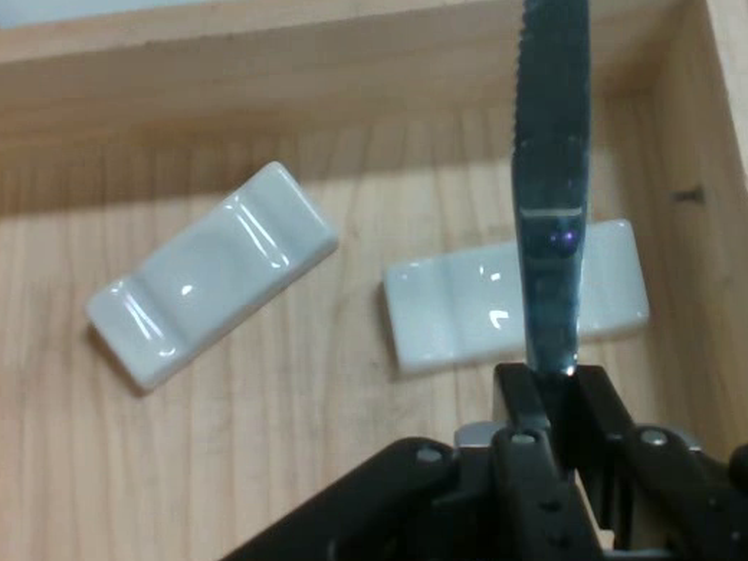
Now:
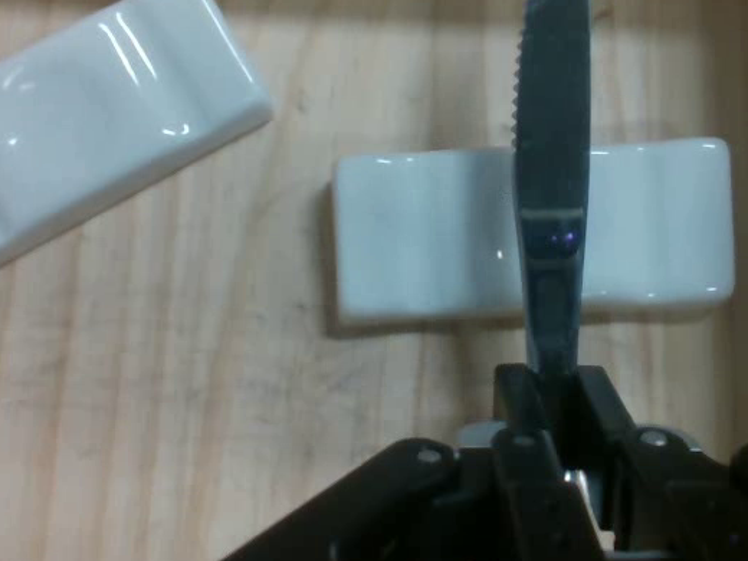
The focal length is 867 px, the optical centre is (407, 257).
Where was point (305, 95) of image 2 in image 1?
[358, 228]
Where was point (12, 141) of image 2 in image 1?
[184, 288]
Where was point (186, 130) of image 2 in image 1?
[286, 262]
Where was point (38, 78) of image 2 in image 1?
[193, 246]
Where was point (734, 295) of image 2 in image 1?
[657, 317]
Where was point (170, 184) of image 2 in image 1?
[280, 299]
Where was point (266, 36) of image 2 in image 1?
[328, 193]
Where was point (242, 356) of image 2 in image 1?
[342, 402]
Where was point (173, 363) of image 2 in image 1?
[299, 413]
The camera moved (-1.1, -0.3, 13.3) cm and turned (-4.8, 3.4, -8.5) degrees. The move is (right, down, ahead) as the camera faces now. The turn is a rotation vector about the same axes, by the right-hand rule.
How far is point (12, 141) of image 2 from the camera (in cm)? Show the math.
Match in image 1: (184, 288)
Lens distortion: small
Without the rotation = (184, 288) rotated by (4.8, -3.4, 8.5) degrees = (131, 178)
Shift in x = 131 - 12 = 119 px
Pixels from centre = 131 - 407 = -276 px
Depth = (focal length · move right - pixels from centre · move ahead) / shift = (867 · (-1.1) - (-276) · 13.3) / 119 = (-953.7 - (-3670.8)) / 119 = 2717.1 / 119 = 22.8 cm
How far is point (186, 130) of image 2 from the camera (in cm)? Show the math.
Match in image 1: (286, 262)
Lens distortion: small
Without the rotation = (286, 262) rotated by (4.8, -3.4, 8.5) degrees = (239, 167)
Shift in x = 239 - 186 = 53 px
Pixels from centre = 239 - 407 = -168 px
Depth = (focal length · move right - pixels from centre · move ahead) / shift = (867 · (-1.1) - (-168) · 13.3) / 53 = (-953.7 - (-2234.4)) / 53 = 1280.7 / 53 = 24.2 cm
